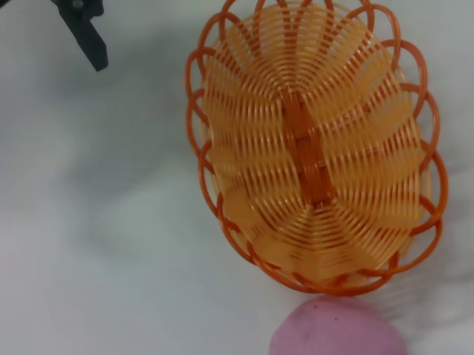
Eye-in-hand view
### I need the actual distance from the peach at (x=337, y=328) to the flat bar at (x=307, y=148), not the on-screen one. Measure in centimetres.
10.7 centimetres

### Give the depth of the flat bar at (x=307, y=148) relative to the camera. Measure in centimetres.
25.9 centimetres

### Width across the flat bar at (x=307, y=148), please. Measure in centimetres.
1.9 centimetres

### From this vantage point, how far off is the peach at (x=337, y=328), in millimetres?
188 millimetres

